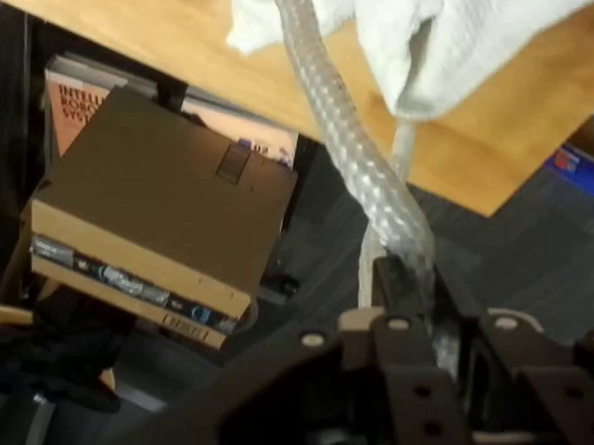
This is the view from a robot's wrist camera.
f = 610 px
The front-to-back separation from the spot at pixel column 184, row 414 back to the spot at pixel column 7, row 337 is 115.6 centimeters.
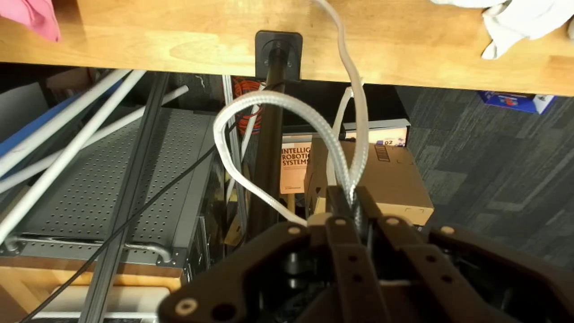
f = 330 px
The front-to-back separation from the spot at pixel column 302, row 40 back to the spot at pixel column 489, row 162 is 142.7 centimeters.
